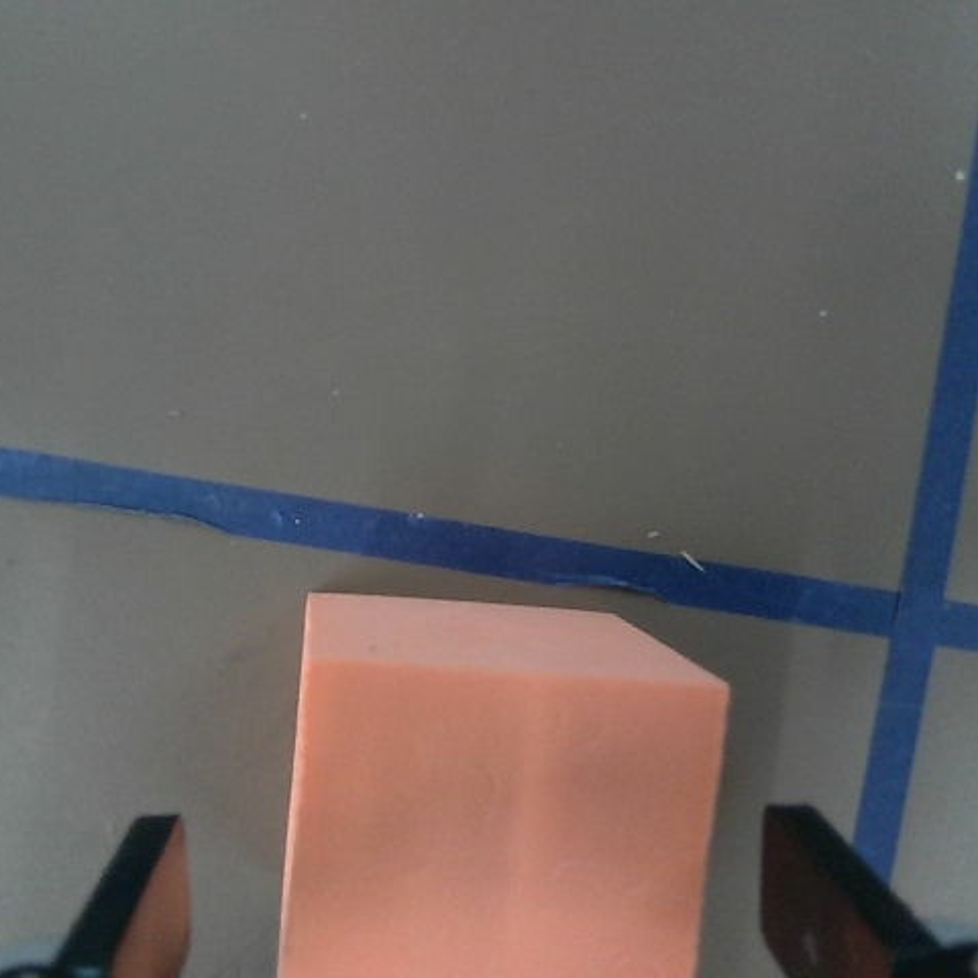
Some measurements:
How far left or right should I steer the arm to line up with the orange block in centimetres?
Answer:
right by 0.4 centimeters
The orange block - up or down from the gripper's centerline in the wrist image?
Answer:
up
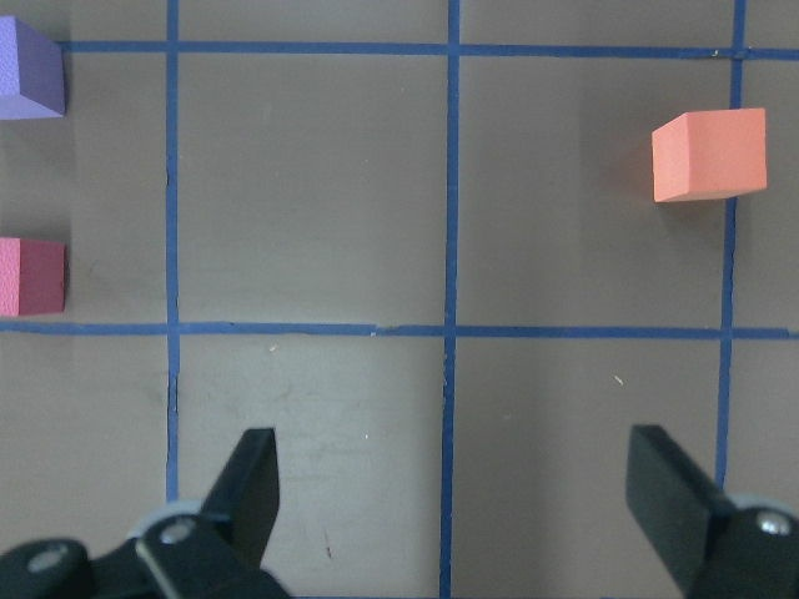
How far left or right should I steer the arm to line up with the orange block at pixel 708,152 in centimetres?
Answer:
right by 20.7 centimeters
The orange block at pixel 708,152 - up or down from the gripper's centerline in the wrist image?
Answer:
up
